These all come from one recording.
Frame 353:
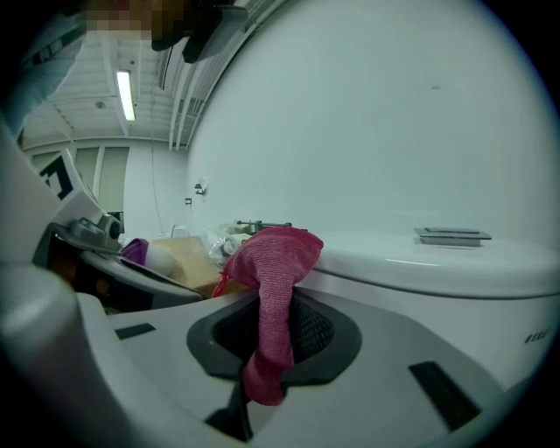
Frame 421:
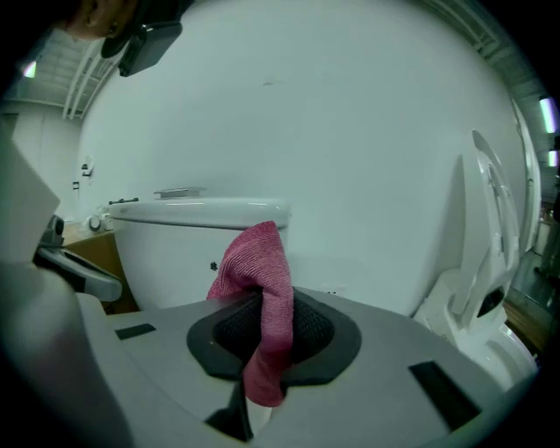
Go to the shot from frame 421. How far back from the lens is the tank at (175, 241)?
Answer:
0.4ft.
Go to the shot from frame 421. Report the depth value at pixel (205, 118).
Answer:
Roughly 1.0ft from the viewpoint.
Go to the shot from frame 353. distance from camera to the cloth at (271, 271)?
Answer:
The camera is 0.3ft from the cloth at (271, 271).
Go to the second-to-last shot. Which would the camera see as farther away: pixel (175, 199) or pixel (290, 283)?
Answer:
I'd go with pixel (175, 199).
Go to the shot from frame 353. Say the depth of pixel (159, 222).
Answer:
It's 7.9ft away.
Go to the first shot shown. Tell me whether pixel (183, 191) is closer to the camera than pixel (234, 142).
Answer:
Nope.
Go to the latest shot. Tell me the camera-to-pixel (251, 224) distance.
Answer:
Roughly 0.4ft.
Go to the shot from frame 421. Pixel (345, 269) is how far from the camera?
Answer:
Around 1.0ft.
